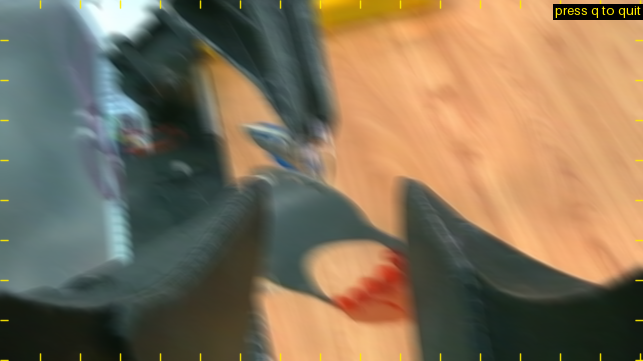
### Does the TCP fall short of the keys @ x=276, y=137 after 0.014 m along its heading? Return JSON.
{"value": true}

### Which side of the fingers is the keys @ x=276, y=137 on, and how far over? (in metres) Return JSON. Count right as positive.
{"right_m": -0.014}

